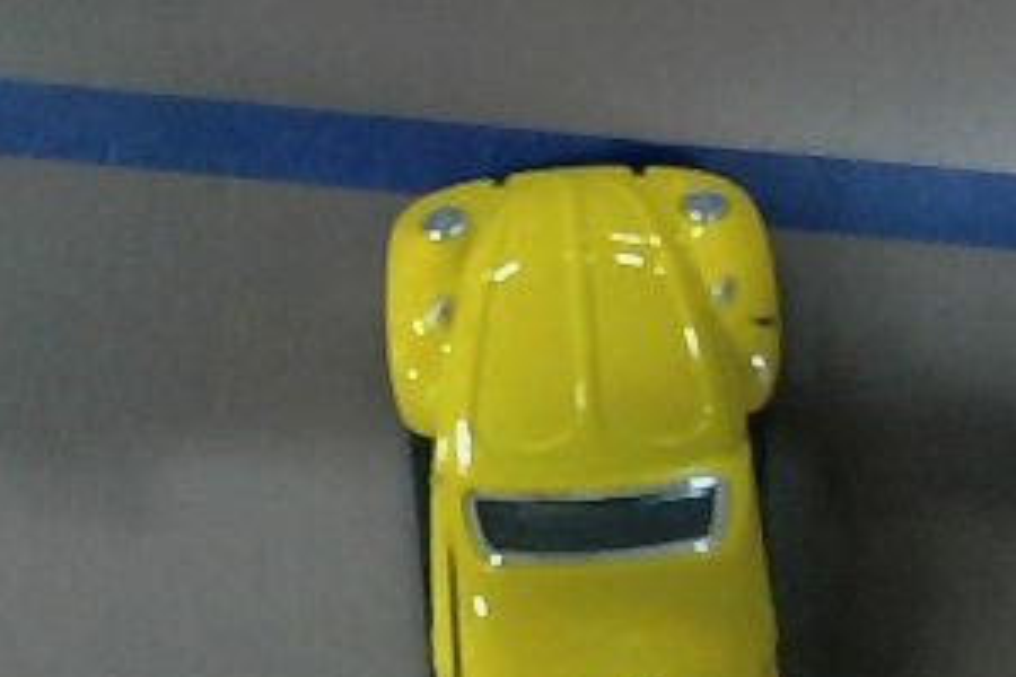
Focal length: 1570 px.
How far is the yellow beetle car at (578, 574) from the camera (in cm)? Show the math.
True size ≈ 4.1 cm
Endpoints: (427, 581), (766, 567)
Apparent size = sqrt((766 - 427)^2 + (581 - 567)^2) = 339 px
Depth = focal length * true size / apparent size = 1570 * 4.1 / 339 = 19.0 cm
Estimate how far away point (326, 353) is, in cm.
21.2
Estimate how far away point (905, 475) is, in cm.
21.4
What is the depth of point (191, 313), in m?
0.211
